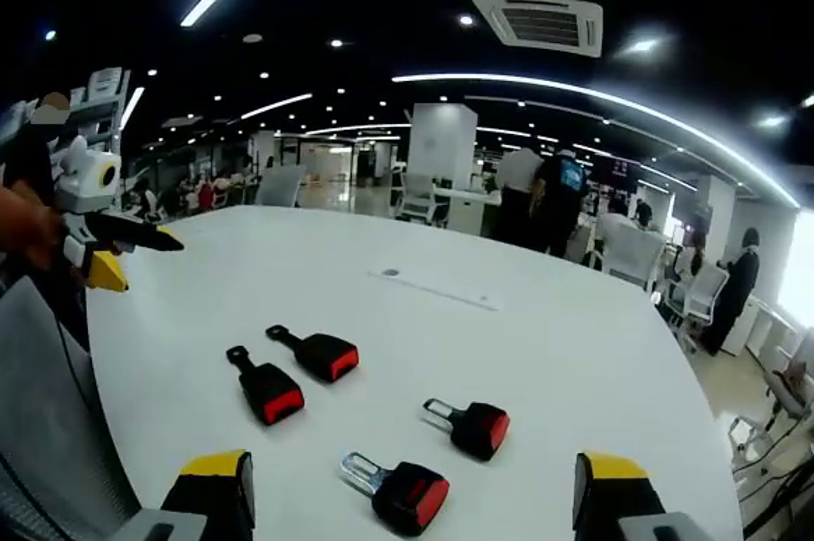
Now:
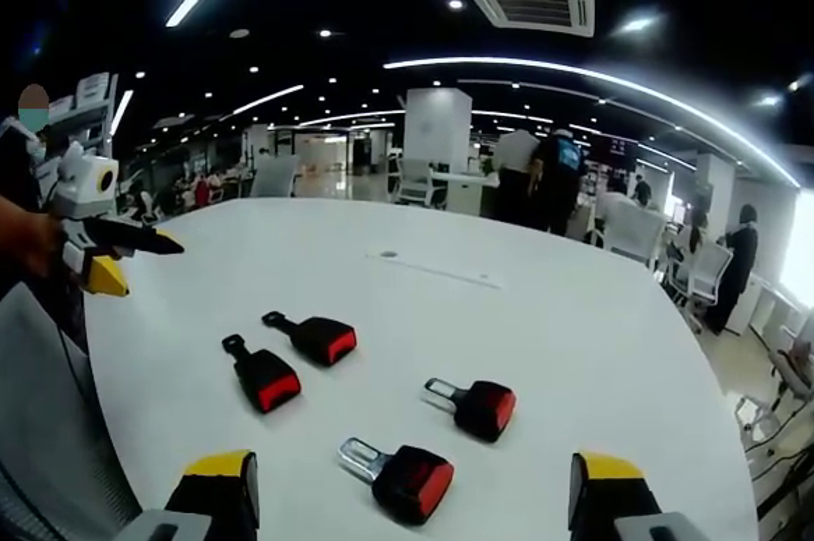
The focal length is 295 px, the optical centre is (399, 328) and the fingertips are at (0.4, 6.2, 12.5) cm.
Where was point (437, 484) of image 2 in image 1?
[433, 499]
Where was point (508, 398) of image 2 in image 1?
[503, 419]
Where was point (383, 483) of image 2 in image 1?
[383, 497]
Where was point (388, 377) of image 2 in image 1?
[389, 395]
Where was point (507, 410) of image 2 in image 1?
[501, 431]
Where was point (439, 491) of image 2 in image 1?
[434, 505]
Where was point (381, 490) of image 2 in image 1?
[381, 503]
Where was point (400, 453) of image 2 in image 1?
[398, 469]
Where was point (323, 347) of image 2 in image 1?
[326, 364]
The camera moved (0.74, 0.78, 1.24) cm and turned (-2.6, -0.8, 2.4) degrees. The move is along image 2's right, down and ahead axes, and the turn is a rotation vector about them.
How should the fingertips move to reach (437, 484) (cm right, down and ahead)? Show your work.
In image 1: (433, 499)
Lens distortion: too large to triangulate
Depth ≈ 19.2 cm
Right of the camera ≈ 2.7 cm
Down from the camera ≈ 11.4 cm
From the fingertips = (right, down, depth) - fingertips = (2.7, 11.4, 19.2) - (0.4, 6.2, 12.5) = (2.3, 5.2, 6.7) cm
Between the fingers? no
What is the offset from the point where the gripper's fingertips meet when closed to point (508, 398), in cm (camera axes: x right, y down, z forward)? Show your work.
In image 1: (503, 419)
Lens distortion: small
Corrected for the turn = (503, 419) rotated by (2.6, 0.8, -2.4) degrees = (510, 400)
Parallax in x = 510 - 508 = 2 px, too small to triangulate
Depth ≈ 26.3 cm
Right of the camera ≈ 10.4 cm
Down from the camera ≈ 6.7 cm
From the fingertips = (right, down, depth) - fingertips = (10.4, 6.7, 26.3) - (0.4, 6.2, 12.5) = (10.0, 0.5, 13.8) cm
Between the fingers? no
